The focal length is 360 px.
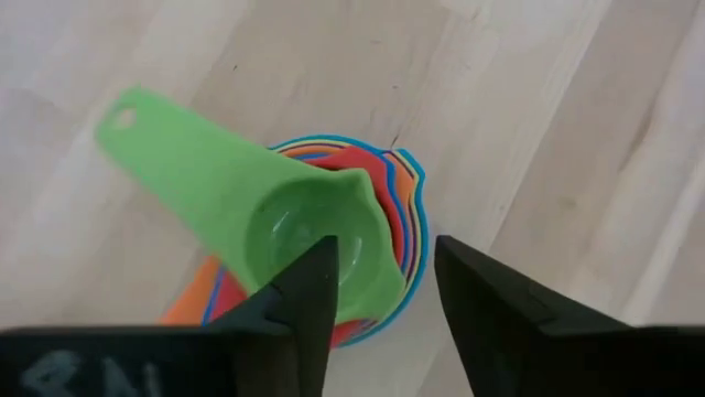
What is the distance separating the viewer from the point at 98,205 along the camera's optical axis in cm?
19.8

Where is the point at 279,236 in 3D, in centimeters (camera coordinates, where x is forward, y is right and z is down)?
(14.0, -2.9, 1.5)

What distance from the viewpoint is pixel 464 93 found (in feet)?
0.689

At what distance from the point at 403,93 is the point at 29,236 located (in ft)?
0.732

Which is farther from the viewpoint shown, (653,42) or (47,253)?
(653,42)

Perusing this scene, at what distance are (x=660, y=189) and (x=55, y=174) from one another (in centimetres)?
34.5

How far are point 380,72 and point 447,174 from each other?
7.2cm

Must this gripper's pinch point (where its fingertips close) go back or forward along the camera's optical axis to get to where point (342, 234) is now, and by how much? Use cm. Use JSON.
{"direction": "forward", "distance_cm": 3.0}

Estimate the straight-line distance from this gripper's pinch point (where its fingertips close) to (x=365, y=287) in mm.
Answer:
27

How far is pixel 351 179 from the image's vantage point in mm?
130

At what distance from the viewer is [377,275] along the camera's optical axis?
0.130 metres

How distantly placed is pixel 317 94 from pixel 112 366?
19.0cm

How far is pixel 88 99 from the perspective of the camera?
0.674ft

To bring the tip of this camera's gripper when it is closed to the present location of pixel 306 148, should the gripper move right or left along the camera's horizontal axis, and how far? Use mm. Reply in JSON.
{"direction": "left", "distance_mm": 29}

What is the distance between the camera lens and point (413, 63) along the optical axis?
8.33 inches

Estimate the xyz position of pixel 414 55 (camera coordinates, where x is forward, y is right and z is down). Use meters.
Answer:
(0.212, 0.037, -0.085)

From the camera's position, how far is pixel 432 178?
0.668 ft

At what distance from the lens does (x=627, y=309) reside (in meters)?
0.196

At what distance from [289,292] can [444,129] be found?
0.162 meters

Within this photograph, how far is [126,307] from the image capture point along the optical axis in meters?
0.191

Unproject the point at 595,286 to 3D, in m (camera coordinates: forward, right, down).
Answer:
(0.197, 0.135, 0.049)

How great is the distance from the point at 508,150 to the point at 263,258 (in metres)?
0.151

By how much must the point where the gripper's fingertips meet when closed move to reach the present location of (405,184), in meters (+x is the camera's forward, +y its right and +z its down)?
(0.029, 0.010, -0.024)
